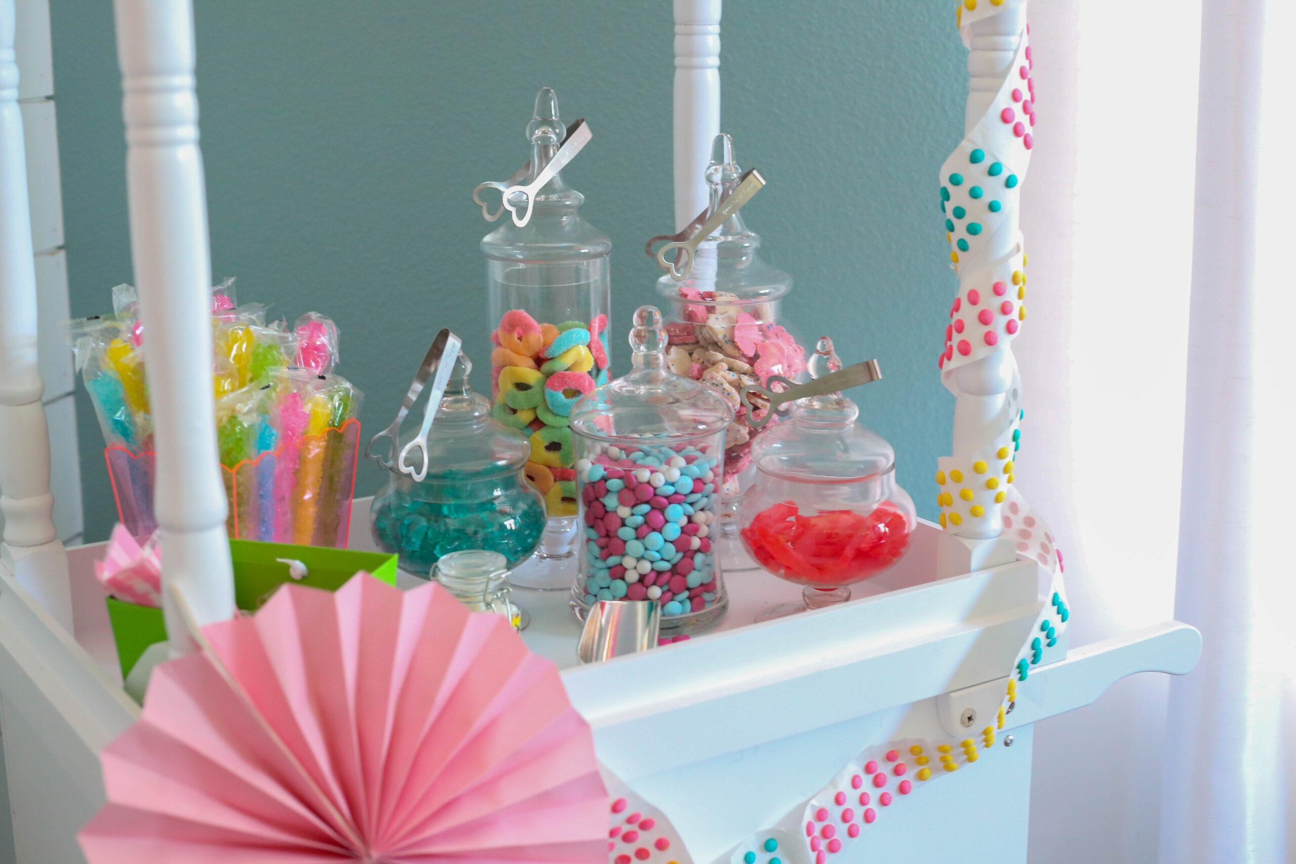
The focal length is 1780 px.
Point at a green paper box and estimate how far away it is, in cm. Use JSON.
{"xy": [250, 587], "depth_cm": 110.9}
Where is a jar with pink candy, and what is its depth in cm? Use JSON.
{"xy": [729, 320], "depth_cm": 140.1}
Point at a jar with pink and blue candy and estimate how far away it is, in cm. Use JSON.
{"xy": [652, 487], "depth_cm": 124.3}
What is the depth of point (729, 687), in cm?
115.4
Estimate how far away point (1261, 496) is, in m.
1.646
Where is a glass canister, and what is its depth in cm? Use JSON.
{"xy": [547, 332], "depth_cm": 137.3}
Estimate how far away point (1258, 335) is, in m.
1.614
